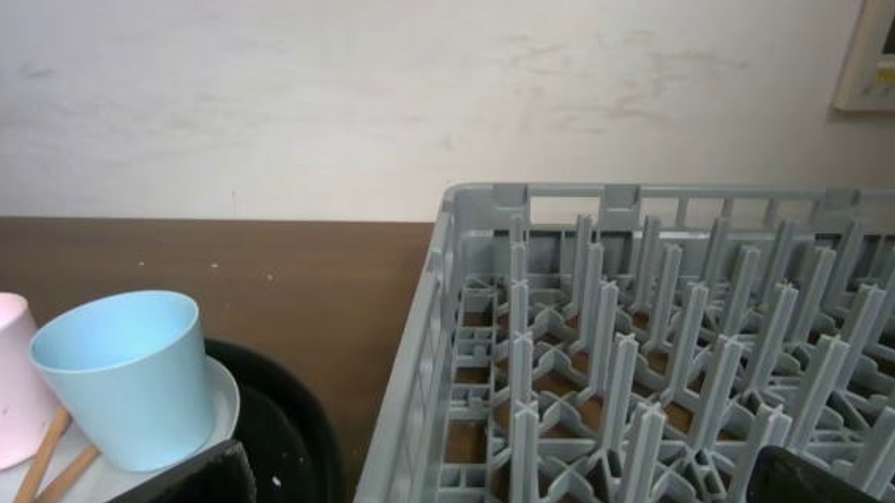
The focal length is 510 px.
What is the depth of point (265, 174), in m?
0.614
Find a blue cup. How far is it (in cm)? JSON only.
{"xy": [134, 396], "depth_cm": 25.7}
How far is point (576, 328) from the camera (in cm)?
42.3
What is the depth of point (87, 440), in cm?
31.4
